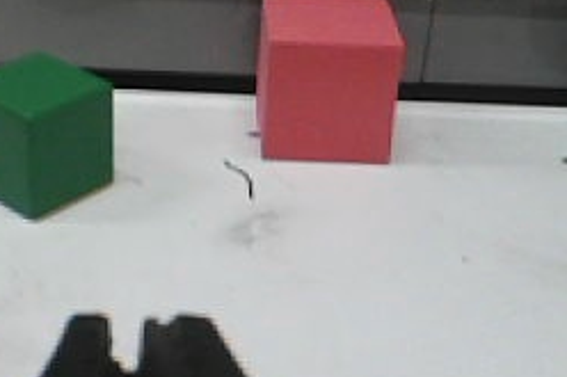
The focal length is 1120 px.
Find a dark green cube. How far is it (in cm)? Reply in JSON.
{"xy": [37, 113], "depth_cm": 44.7}
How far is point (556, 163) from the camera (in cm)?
52.1
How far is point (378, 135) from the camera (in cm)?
50.8
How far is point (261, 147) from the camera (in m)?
0.516
